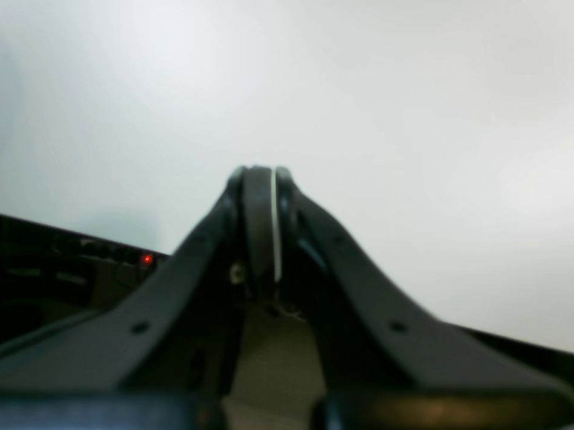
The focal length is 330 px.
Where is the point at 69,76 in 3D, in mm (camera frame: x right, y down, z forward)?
(-138, -88, 200)

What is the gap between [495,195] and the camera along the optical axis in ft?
0.61

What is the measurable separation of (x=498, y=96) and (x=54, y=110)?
0.876ft

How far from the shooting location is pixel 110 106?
0.20 metres

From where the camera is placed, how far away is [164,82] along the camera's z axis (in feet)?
0.65

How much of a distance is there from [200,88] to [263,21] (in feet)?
0.18

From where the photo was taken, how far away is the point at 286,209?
9.5 cm

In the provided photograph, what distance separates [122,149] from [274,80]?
0.10 meters

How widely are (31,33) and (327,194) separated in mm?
215

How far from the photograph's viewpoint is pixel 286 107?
194 mm

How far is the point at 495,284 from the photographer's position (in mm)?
187

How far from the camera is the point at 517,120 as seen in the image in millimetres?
188

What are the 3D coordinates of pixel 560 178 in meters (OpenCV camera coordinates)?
(0.149, -0.020, 0.186)

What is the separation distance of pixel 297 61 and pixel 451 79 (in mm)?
88

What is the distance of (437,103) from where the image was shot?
7.48 inches

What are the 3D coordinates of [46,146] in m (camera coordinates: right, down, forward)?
(-0.155, -0.044, 0.202)

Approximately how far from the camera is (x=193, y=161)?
0.645ft

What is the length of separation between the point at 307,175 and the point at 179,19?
12.4cm

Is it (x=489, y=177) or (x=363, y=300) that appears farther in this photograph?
(x=489, y=177)

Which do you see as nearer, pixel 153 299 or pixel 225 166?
pixel 153 299

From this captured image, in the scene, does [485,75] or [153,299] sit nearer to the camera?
[153,299]
